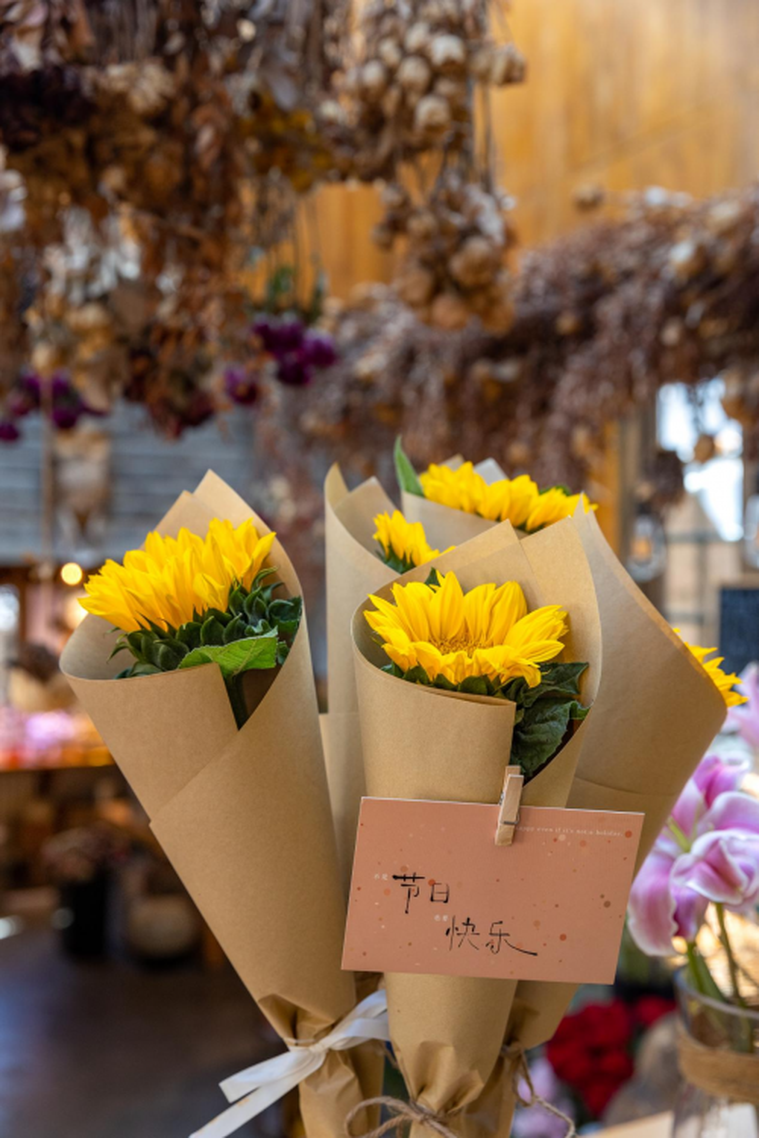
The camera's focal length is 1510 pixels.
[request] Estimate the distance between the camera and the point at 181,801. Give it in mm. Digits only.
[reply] 731
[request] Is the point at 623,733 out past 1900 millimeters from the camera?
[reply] No
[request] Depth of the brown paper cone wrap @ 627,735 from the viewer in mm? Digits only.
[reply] 766
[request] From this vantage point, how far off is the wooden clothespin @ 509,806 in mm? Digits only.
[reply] 686
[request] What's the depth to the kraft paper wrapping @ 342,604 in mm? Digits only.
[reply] 823
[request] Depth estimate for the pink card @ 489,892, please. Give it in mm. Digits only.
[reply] 705
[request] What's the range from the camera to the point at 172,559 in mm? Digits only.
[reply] 722
